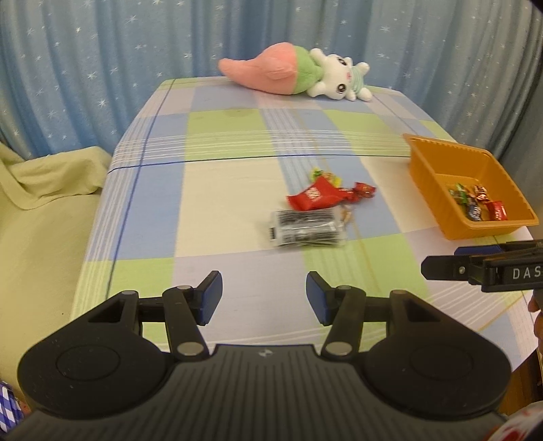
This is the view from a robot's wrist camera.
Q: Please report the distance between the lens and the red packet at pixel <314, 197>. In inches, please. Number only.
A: 12.3
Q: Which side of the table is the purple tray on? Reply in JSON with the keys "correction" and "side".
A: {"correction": "The tray is orange, not purple", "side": "right"}
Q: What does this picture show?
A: A black gripper faces a table with a checked cloth that holds small packets, a container and soft toys, with patterned curtains behind it.
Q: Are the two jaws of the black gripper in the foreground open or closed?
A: Open, with a gap between them
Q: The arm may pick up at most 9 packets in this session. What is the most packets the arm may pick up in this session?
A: 9 packets
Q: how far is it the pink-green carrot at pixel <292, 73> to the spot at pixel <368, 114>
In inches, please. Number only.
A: 8.4
